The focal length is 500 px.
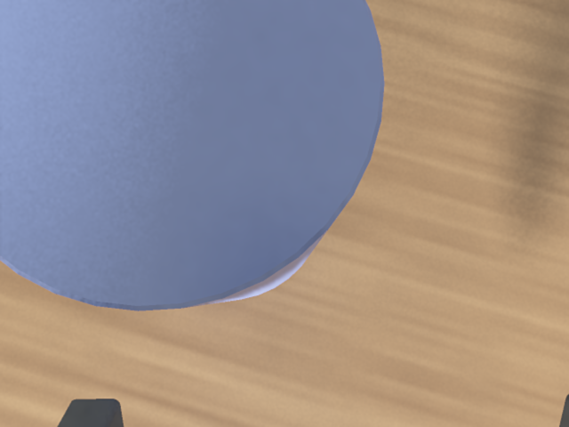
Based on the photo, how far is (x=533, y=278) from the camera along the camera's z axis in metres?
0.118

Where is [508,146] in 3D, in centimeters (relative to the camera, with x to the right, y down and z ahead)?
(5.6, -1.7, 12.3)

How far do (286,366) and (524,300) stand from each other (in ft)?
0.190

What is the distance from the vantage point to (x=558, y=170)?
122 mm

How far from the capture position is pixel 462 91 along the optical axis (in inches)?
4.93

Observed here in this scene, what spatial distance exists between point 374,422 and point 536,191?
6.7 cm

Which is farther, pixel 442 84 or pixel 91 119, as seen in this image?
pixel 442 84

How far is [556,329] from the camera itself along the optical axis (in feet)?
0.380

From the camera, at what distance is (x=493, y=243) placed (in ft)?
0.391

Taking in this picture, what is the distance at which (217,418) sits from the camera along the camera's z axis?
0.369ft

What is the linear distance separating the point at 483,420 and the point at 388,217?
5.1 cm

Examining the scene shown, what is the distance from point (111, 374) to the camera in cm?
11.4

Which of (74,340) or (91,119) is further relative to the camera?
(74,340)

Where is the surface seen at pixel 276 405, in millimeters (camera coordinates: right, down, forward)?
(-2, 44, 113)

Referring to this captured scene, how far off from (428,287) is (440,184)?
0.025 metres

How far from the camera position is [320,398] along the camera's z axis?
11.3 centimetres
